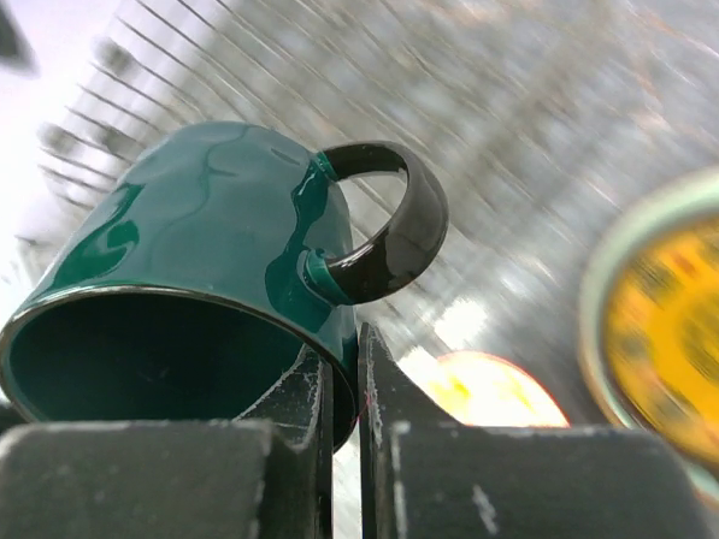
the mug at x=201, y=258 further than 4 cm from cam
Yes
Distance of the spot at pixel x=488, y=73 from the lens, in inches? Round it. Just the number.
16
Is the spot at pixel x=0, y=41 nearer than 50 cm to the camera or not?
Yes
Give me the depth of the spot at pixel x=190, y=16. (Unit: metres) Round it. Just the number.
0.59
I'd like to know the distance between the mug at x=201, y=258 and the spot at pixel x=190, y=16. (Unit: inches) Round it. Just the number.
24
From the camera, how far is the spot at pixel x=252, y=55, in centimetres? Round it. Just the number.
54
